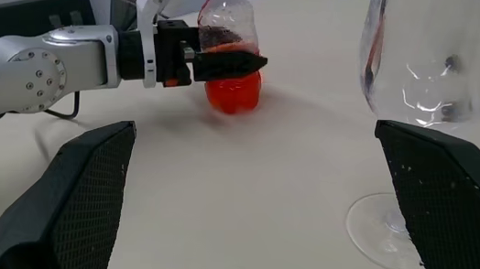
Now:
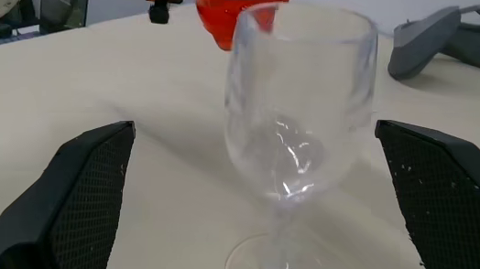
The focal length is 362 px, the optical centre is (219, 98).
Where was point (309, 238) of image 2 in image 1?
hidden
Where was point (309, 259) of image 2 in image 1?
hidden
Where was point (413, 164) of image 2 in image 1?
on the gripper
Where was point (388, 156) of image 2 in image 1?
on the gripper
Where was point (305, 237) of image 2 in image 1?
hidden
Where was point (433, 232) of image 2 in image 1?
on the gripper
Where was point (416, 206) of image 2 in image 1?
on the gripper
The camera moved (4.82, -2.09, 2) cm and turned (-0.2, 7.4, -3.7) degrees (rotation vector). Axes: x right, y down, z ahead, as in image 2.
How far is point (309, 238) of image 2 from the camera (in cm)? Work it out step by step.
In image 1: hidden, so can't triangulate
Depth ≈ 28.0 cm
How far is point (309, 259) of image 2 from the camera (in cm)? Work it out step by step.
In image 1: hidden, so can't triangulate
Depth ≈ 26.5 cm
